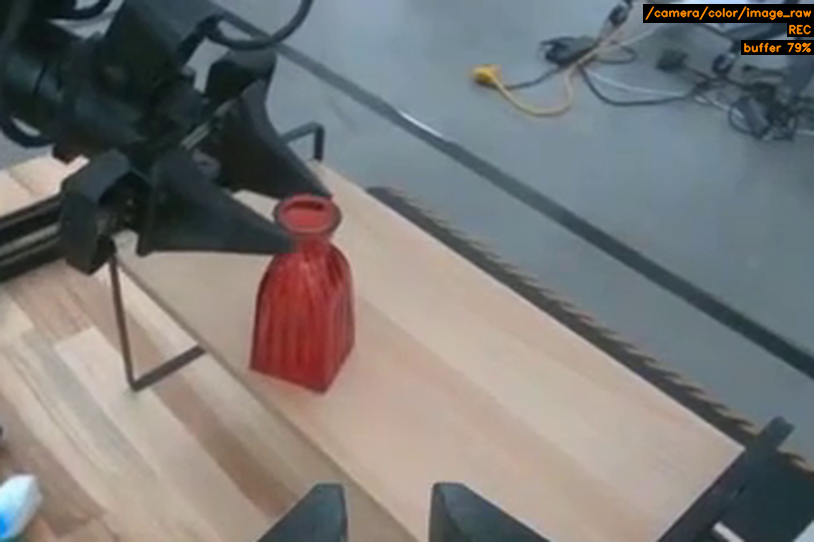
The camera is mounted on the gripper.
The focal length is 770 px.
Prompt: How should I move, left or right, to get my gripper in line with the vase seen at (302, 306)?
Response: left

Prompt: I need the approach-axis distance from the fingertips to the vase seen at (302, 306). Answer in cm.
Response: 32.7 centimeters

